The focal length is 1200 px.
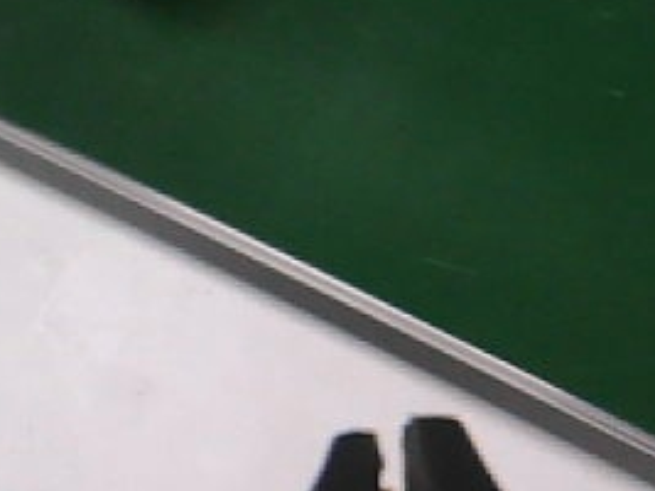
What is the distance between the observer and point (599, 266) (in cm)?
29.9

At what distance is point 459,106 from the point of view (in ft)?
1.035

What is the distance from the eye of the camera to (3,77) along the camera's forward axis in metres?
0.333

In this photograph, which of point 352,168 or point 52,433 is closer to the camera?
point 352,168

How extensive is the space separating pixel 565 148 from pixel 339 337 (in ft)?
0.332

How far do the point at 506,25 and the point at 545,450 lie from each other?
0.125 metres

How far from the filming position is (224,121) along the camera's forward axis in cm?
32.2

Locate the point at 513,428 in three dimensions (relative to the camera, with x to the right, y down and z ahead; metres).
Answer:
(0.055, 0.054, 0.359)

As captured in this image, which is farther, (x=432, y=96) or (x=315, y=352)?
(x=315, y=352)

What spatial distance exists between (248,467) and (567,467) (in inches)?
3.72

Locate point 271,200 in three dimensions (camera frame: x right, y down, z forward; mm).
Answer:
(-15, -12, 314)

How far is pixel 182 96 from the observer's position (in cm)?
32.5

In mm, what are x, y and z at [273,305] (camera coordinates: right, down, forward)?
(-17, 19, 378)

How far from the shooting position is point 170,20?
0.332 metres

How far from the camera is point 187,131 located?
0.322m

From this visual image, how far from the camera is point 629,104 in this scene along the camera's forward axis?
0.311 m

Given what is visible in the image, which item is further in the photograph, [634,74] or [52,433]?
[52,433]

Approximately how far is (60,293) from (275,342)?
7.1 centimetres

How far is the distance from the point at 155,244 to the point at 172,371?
0.135 feet

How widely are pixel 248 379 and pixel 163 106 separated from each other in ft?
0.308

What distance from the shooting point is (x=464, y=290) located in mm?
302
